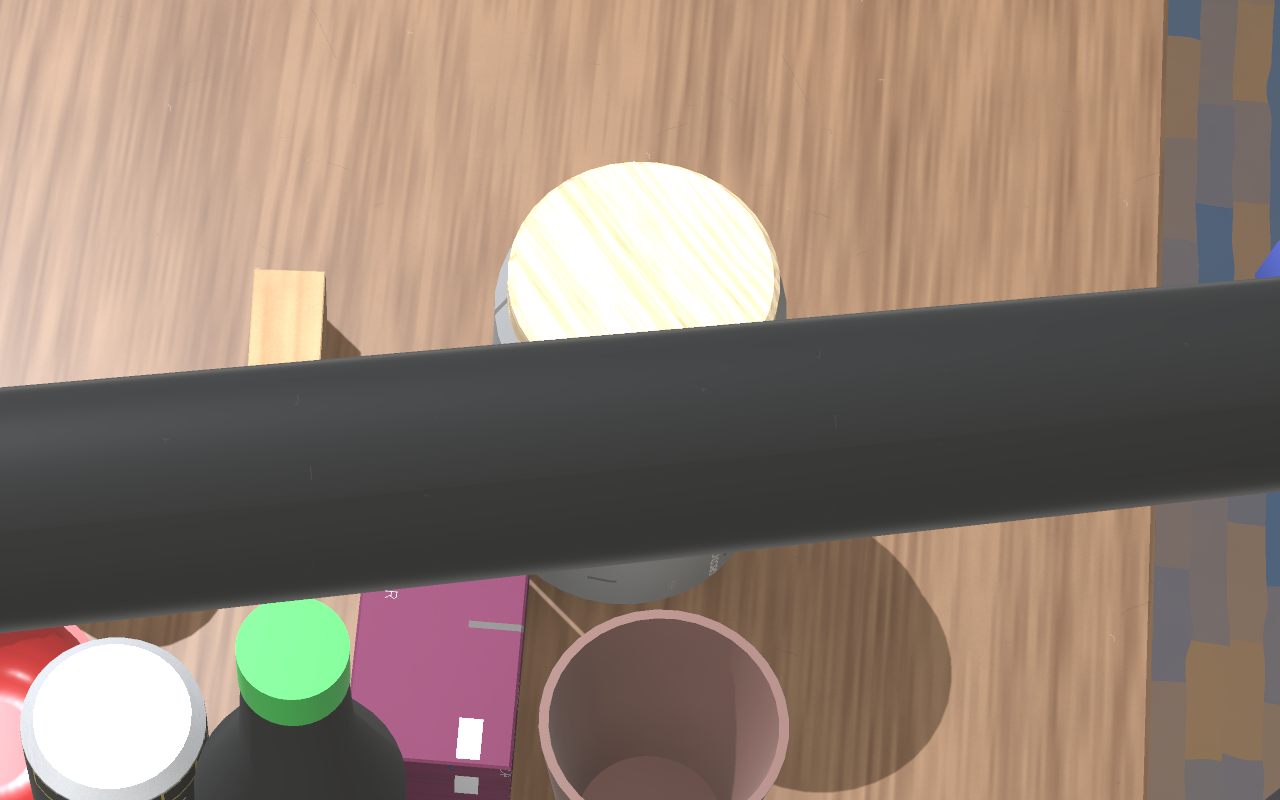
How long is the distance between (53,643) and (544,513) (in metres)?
0.52

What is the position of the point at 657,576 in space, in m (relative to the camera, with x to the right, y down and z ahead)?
(0.006, 0.057, 1.284)

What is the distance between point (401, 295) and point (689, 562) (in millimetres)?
150

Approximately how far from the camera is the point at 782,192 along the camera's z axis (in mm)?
1384

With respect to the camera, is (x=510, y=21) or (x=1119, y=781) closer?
(x=1119, y=781)

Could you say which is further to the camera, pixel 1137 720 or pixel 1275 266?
pixel 1137 720

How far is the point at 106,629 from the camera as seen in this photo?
1.29 m

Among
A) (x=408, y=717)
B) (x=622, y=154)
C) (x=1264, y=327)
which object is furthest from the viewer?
(x=622, y=154)

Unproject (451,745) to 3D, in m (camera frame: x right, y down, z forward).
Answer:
(-0.058, 0.107, 1.225)

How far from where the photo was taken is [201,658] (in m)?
1.29

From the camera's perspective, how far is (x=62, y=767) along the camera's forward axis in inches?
44.28

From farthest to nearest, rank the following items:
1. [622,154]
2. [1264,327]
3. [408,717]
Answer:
[622,154] → [408,717] → [1264,327]

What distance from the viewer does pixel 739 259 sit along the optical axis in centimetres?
120.4

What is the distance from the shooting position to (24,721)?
1134 millimetres

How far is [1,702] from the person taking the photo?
4.179ft

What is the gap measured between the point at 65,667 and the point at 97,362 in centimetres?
21.9

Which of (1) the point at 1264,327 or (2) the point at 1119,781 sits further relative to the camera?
(2) the point at 1119,781

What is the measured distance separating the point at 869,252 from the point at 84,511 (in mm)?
660

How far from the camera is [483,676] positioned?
4.056ft

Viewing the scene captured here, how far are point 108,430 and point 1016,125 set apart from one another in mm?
699

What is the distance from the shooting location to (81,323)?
4.413ft

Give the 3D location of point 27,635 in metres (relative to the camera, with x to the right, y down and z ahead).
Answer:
(-0.196, 0.075, 1.272)

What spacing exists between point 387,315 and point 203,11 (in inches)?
5.50
